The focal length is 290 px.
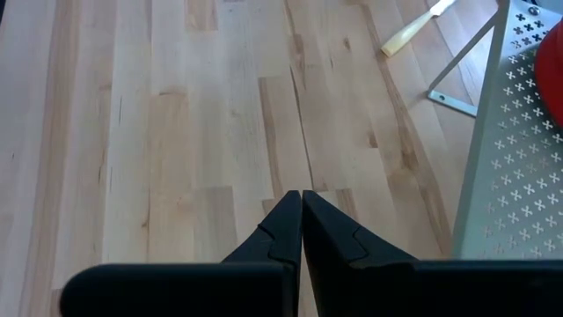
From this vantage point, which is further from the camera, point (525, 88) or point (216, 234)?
point (216, 234)

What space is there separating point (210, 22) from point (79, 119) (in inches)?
8.02

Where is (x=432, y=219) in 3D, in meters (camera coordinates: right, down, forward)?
(0.168, 0.070, 0.315)

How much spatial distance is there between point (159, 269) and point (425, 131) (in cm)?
37.5

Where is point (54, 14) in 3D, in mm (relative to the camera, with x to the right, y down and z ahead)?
(-297, -187, 375)

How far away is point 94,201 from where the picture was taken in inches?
11.73

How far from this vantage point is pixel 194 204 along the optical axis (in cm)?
30.4

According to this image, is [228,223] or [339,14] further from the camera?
[339,14]

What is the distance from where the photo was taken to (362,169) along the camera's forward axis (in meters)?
0.330

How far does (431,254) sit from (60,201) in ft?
1.293

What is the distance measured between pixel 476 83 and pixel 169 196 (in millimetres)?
415

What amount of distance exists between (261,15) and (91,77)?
23.3cm

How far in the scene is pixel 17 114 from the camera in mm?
324

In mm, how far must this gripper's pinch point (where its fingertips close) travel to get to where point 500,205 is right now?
152

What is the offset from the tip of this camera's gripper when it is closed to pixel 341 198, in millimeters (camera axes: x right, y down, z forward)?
(57, 28, 208)

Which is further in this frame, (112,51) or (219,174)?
(112,51)

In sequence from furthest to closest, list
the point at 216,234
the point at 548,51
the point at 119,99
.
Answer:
the point at 119,99 > the point at 216,234 > the point at 548,51

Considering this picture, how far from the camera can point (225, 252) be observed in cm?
29.0

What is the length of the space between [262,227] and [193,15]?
0.395m

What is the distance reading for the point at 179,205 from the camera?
303 mm

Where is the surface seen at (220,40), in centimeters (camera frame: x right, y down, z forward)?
(-7.9, -15.2, 37.8)

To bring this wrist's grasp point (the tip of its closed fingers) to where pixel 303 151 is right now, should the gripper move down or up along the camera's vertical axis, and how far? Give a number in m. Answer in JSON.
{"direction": "up", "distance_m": 0.024}

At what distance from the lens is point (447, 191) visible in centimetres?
32.8

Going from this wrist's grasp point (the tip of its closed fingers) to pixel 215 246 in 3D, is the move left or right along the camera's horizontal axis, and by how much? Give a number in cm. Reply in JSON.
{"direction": "left", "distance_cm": 7.7}

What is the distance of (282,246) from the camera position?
2.53 inches

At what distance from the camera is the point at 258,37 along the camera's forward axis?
38.4cm

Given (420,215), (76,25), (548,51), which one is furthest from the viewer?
(76,25)
